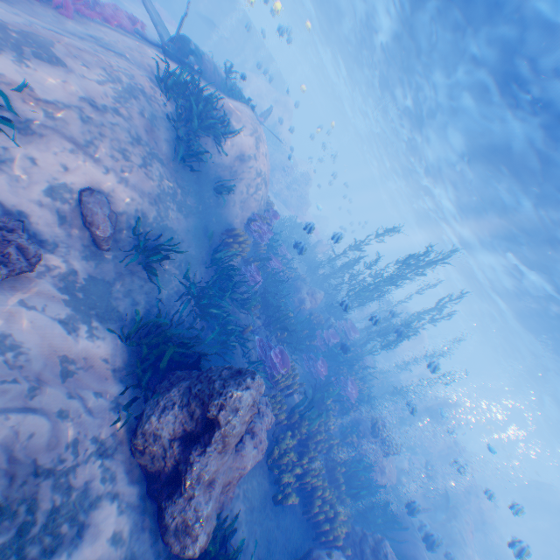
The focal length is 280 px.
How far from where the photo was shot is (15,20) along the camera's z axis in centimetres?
614

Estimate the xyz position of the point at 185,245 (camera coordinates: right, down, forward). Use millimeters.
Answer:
(-2869, -1054, 8539)

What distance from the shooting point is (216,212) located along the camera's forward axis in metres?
10.3

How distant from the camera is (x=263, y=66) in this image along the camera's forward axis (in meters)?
32.8

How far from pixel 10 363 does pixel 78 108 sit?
5.28 meters

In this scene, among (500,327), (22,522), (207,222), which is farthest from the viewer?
(500,327)

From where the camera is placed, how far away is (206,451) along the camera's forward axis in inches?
177

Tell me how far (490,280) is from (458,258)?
6.83 meters

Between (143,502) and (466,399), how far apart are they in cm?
7068

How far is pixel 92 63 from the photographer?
6.74 metres

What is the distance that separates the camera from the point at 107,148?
20.8 ft

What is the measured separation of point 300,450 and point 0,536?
24.6 ft

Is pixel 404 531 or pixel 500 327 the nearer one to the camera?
pixel 404 531

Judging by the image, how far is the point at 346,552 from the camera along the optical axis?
803 centimetres

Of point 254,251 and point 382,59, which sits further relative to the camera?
point 382,59

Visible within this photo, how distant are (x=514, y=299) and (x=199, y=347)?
27.1 meters

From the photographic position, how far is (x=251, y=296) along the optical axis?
10547 mm

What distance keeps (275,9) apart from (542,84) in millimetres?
14026

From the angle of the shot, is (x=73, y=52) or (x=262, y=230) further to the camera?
(x=262, y=230)

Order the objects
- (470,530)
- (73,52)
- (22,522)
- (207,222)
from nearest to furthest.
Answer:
(22,522) → (73,52) → (207,222) → (470,530)

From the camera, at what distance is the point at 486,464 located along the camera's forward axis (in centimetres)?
2978

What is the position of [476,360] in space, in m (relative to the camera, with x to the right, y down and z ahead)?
(41.41, 16.88, 59.03)

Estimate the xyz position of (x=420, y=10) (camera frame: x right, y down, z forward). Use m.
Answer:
(6.80, -13.08, 13.56)
